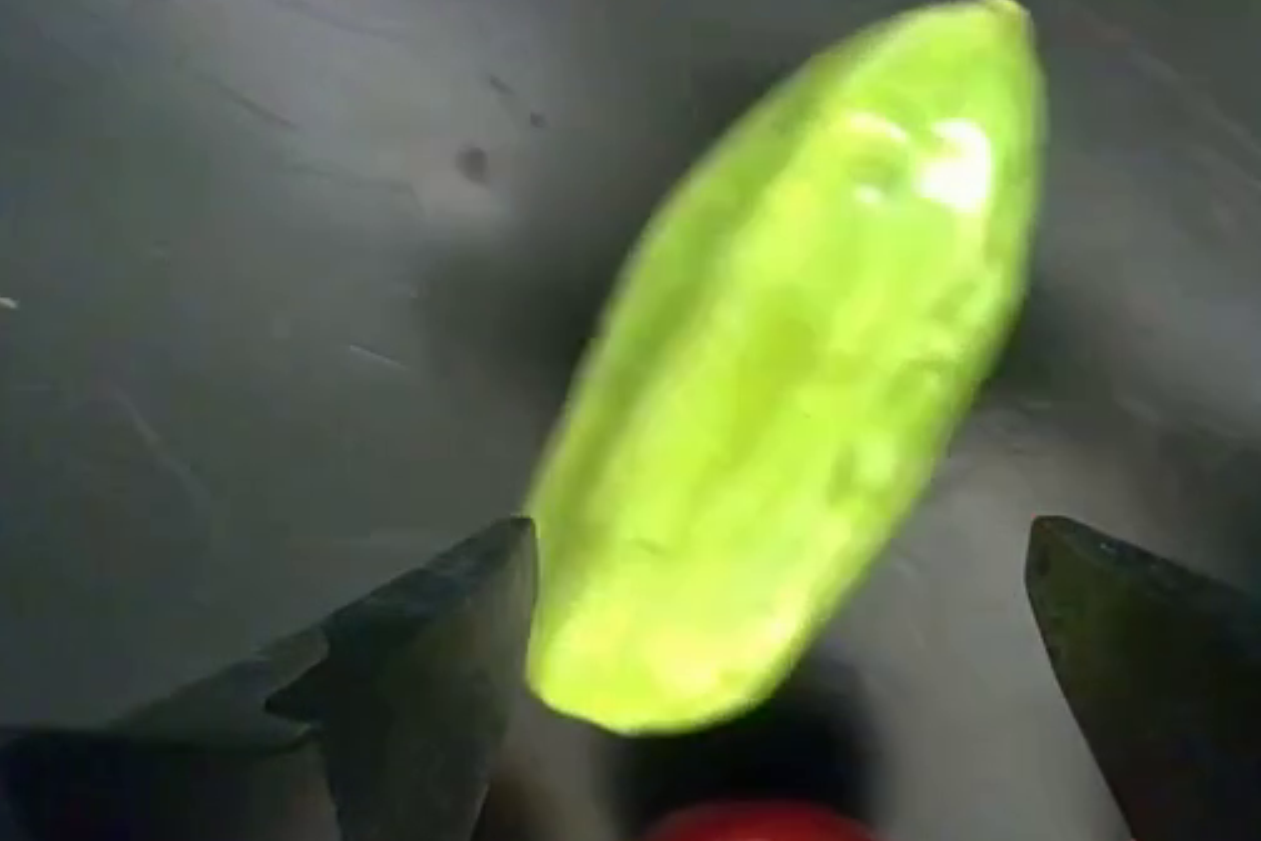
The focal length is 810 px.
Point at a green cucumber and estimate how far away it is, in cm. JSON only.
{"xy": [794, 391], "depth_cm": 10.2}
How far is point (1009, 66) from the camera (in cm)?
10.1
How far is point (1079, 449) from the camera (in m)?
0.150
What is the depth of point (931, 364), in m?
0.103
